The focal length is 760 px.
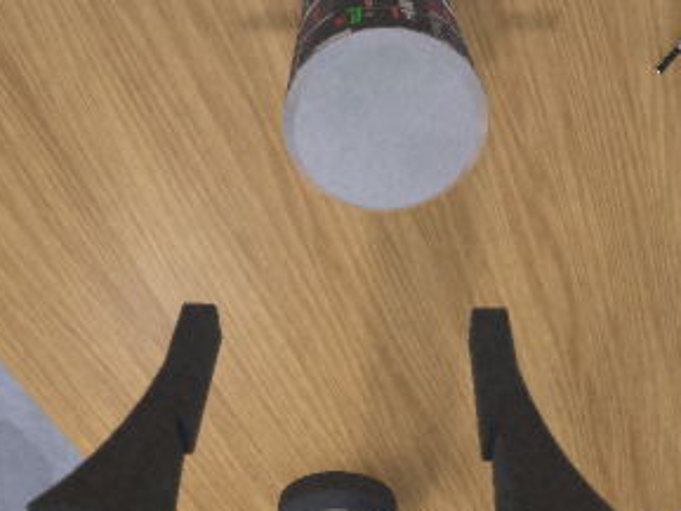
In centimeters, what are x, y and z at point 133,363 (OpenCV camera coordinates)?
(-13.2, 7.1, 47.1)

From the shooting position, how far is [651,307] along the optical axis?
0.439 m

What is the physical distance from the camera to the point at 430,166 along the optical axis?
0.241 meters

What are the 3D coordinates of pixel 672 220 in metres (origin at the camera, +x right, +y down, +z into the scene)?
(0.188, -0.017, 0.400)

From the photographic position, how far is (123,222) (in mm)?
405

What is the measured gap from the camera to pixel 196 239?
16.17 inches

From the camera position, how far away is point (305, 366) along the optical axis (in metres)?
0.468

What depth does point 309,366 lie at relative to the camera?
0.468m

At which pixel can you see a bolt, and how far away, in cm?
(679, 45), 33.2 cm

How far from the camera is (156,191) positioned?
0.393 meters

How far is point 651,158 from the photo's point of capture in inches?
14.83

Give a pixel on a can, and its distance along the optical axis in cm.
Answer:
[382,83], 22.4 cm
